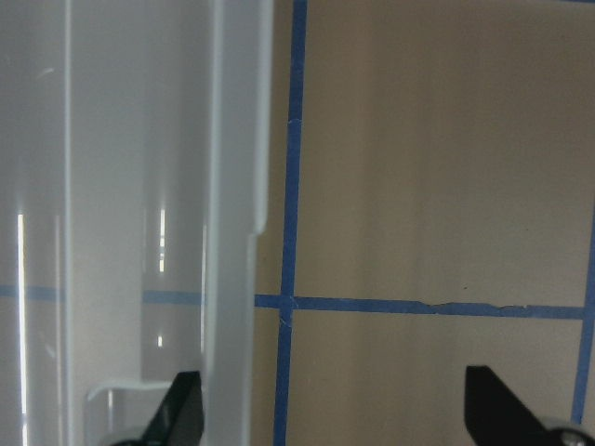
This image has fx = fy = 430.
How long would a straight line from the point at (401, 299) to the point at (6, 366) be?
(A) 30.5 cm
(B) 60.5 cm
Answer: A
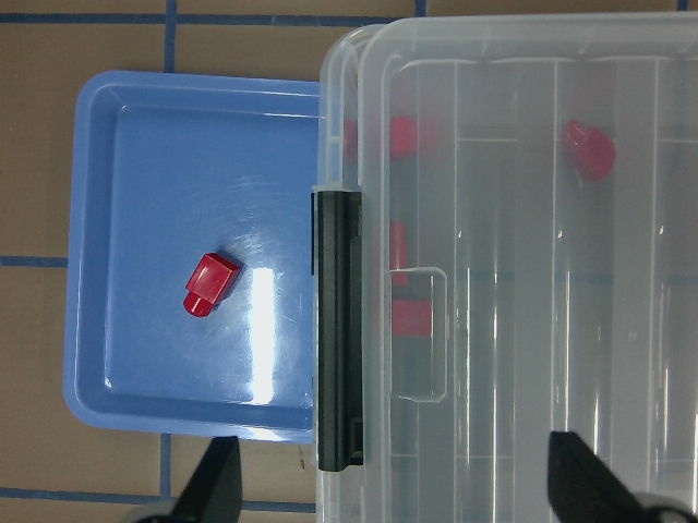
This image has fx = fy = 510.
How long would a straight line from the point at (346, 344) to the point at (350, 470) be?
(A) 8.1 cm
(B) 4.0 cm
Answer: A
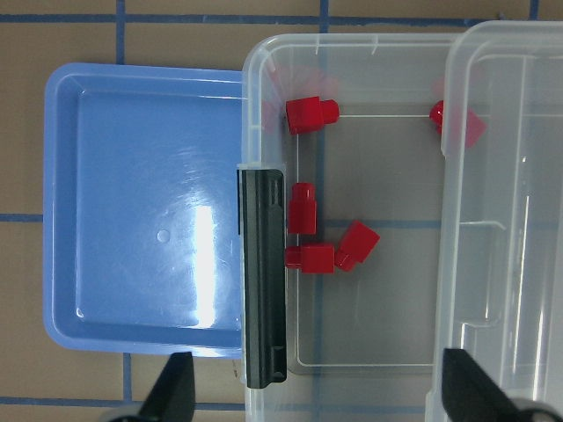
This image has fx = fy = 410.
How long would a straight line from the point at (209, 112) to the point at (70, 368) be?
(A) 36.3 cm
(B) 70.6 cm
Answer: A
